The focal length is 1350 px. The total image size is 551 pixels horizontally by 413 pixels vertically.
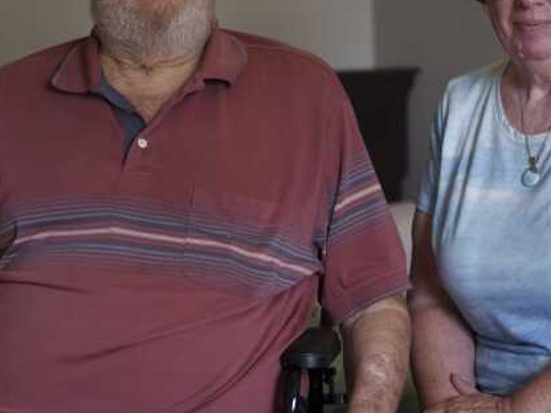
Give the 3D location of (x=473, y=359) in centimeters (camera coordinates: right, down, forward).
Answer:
(28, 22, 192)

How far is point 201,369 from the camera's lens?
1768 mm

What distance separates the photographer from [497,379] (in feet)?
6.09

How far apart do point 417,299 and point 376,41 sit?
79.0 inches

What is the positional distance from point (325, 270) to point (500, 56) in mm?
1760

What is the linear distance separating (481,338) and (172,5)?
65cm

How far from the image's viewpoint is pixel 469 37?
3.61 metres

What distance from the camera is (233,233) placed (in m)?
1.83

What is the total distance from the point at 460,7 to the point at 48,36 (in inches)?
44.9

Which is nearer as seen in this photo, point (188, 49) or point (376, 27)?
point (188, 49)

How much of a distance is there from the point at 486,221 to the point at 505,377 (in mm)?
215

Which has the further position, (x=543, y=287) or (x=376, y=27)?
(x=376, y=27)

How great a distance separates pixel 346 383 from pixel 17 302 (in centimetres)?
47

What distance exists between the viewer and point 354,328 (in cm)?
187

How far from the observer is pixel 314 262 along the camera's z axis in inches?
74.1

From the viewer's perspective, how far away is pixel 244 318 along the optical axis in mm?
1808

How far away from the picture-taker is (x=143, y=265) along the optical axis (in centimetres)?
182

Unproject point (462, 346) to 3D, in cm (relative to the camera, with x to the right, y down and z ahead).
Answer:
(27, 20, 193)

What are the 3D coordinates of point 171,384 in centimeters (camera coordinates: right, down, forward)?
(-13, 23, 176)

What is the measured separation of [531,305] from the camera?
1784 mm

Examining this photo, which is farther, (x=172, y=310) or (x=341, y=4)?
(x=341, y=4)
